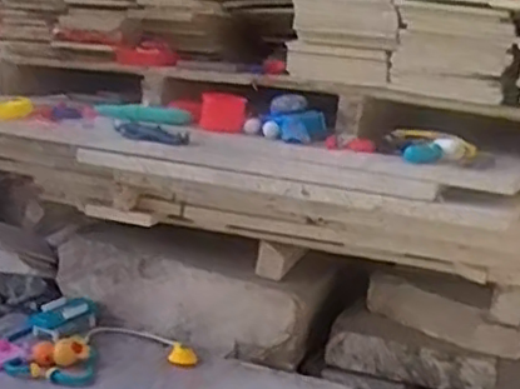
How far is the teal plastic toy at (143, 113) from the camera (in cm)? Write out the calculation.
Endpoints: (94, 108), (193, 118)
True size ≈ 14.3 cm
Size in pixels = sqrt((193 - 94)^2 + (118 - 108)^2) = 100 px
Focal length ≈ 790 px
Distance = focal length * true size / size in pixels = 790 * 14.3 / 100 = 113.0 cm
